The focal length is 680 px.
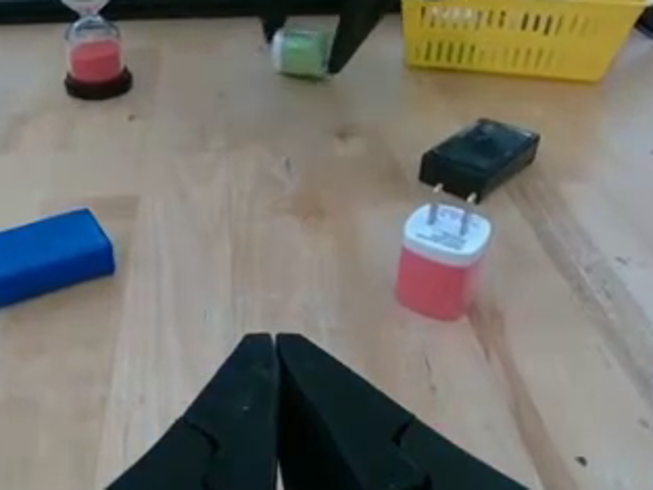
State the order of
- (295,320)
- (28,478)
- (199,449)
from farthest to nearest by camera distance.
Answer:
(295,320) > (28,478) > (199,449)

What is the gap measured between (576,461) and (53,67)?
41.5cm

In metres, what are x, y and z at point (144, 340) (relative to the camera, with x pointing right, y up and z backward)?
(-0.071, -0.037, -0.256)

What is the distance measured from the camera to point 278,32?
462mm

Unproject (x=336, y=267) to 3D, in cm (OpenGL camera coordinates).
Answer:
(0.3, -1.0, -30.3)

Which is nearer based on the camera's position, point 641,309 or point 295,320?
point 295,320

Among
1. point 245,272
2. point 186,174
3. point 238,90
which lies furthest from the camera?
point 238,90

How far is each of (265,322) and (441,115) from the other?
216mm

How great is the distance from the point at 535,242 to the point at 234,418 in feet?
0.90

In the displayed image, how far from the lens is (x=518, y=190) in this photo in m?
0.36

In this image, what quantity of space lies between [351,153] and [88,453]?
0.23m

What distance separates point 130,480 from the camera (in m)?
0.06

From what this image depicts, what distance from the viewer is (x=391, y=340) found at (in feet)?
0.88

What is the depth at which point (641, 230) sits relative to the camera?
1.127 ft

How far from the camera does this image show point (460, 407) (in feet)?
0.80

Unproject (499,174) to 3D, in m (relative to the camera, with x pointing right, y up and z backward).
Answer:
(0.083, 0.035, -0.355)

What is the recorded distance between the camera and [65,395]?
0.23 m

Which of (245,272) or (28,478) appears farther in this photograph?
(245,272)

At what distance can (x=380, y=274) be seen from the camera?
302 mm

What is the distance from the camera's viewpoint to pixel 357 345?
0.869ft

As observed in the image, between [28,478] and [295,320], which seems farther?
[295,320]

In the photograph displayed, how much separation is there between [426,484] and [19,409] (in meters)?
0.20

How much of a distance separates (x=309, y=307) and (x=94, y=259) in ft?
0.30
